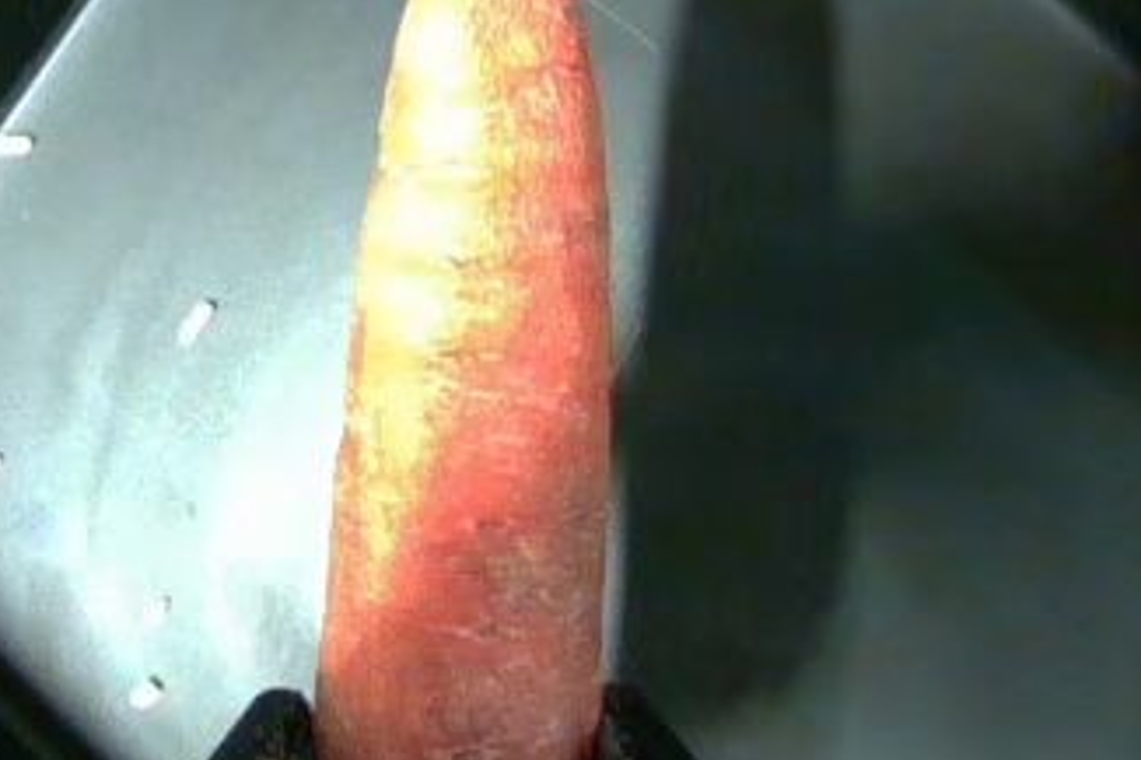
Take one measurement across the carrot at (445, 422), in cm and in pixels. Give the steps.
Actual size ≈ 1.9 cm
Edge pixels: (343, 419), (605, 429)
Apparent size = √((605 - 343)² + (429 - 419)²) = 262 px
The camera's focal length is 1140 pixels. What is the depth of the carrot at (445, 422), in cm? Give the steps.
Distance = focal length × actual size / apparent size = 1140 × 1.9 / 262 = 8.3 cm
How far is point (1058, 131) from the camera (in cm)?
12.6
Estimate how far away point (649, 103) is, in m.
0.14
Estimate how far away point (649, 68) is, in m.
0.14
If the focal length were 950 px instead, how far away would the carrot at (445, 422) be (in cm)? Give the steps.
Distance = focal length × actual size / apparent size = 950 × 1.9 / 262 = 6.9 cm
